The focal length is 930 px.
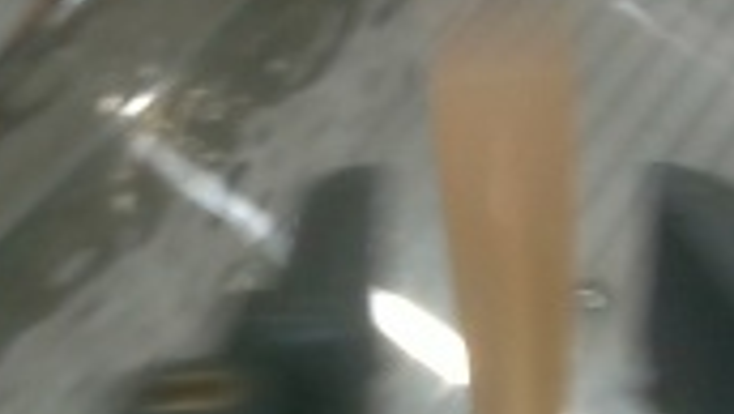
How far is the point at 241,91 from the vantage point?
0.760 ft

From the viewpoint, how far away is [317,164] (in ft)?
0.787

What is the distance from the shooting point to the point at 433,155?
0.781ft

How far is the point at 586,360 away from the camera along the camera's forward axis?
8.41 inches

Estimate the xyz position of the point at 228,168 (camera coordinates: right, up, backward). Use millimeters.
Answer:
(-35, 10, -238)

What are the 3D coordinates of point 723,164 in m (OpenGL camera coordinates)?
(0.091, 0.011, -0.231)

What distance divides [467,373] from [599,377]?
0.030m

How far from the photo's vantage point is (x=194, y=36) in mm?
212

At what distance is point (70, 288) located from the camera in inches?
7.27

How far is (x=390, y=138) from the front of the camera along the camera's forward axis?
24.7 cm

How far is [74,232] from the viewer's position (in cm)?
18.0

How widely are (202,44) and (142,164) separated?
31 millimetres

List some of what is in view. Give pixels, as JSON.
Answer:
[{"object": "tan wooden-handled utensil", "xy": [509, 369]}]

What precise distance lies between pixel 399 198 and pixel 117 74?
7.7 cm

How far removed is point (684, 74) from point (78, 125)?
0.154 meters
